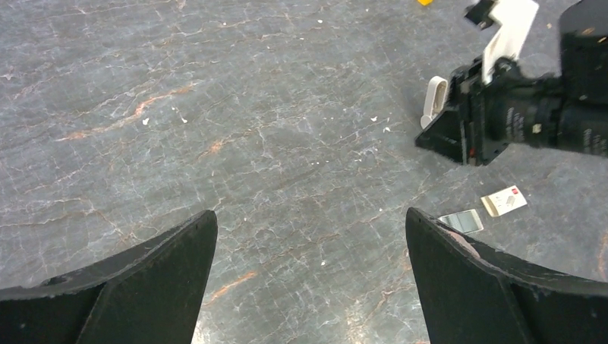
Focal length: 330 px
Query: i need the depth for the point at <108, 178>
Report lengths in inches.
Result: 15.4 in
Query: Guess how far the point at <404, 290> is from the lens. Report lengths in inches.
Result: 15.3 in
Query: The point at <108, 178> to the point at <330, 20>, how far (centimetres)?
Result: 41.9 cm
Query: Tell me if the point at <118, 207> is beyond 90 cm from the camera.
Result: nope
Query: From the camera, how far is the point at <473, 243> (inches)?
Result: 3.9 in
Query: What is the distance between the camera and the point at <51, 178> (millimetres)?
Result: 380 mm
